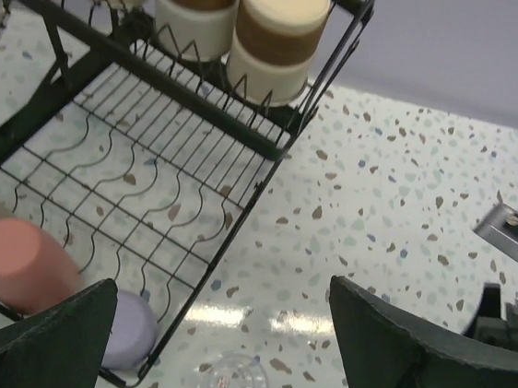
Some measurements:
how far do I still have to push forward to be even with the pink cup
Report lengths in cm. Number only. 8.9
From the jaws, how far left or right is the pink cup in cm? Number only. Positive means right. -17.2
